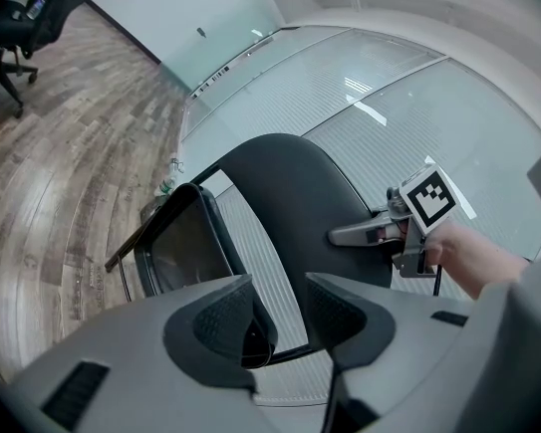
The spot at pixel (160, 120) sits 54 in from the camera.
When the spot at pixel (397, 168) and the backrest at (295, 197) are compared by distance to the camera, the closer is the backrest at (295, 197).
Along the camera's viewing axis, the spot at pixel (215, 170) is 13 in out.
